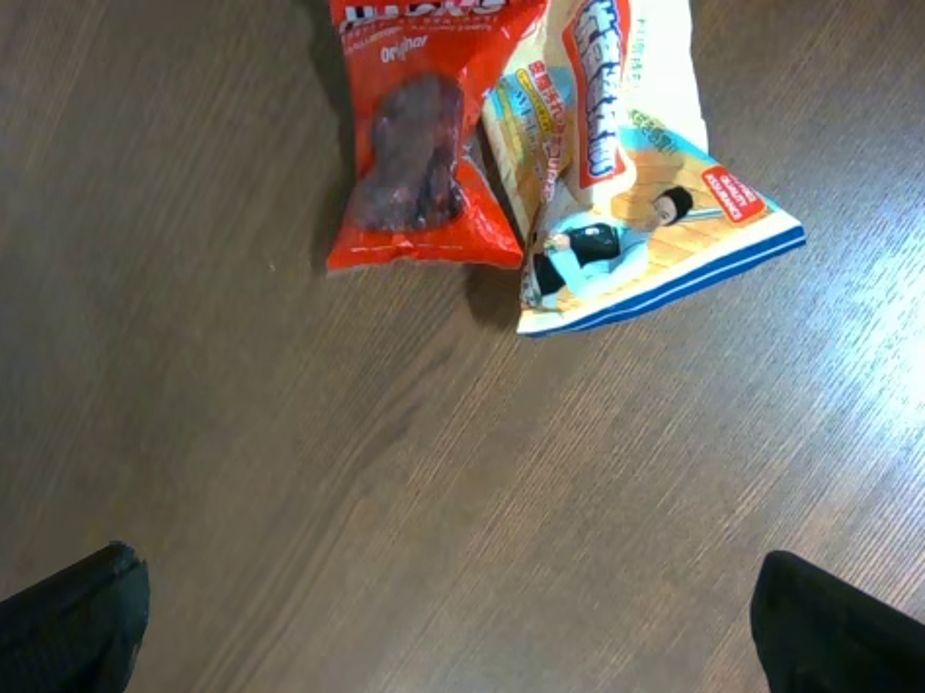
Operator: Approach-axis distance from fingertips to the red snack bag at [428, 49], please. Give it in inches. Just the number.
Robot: 9.8
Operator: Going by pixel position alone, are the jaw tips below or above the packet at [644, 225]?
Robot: below
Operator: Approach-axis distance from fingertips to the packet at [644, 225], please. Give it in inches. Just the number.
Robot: 8.5
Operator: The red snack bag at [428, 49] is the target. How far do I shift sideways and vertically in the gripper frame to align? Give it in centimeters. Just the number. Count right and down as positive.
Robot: (-1.0, -7.6)
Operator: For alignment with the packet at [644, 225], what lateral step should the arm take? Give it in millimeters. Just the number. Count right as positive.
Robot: 89
